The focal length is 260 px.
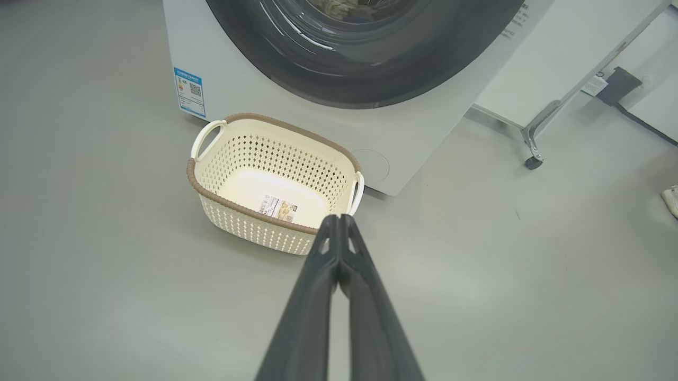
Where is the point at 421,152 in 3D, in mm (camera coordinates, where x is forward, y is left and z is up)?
(545, -177, 69)

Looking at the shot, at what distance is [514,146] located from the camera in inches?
44.95

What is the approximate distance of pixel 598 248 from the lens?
2.855 ft

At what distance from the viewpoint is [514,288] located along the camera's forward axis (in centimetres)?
64.2

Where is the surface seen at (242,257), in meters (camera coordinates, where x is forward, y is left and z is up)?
(0.483, 0.178, -0.135)

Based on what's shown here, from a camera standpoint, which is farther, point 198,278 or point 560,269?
point 560,269

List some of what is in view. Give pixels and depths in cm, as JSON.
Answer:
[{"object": "basket", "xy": [318, 159], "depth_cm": 57.0}]

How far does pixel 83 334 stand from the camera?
345 millimetres

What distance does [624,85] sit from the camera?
2.391 m

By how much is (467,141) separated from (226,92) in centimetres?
89.4

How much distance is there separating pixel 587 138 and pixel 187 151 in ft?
7.099

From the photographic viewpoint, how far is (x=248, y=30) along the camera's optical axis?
1.355 ft

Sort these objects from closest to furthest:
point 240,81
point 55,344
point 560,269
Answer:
1. point 55,344
2. point 240,81
3. point 560,269

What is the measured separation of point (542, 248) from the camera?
771 millimetres

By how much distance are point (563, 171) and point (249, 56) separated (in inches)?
55.01

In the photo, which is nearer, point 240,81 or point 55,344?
point 55,344

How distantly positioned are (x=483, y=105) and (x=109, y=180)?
126.7 cm

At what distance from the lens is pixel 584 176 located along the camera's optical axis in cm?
119.5
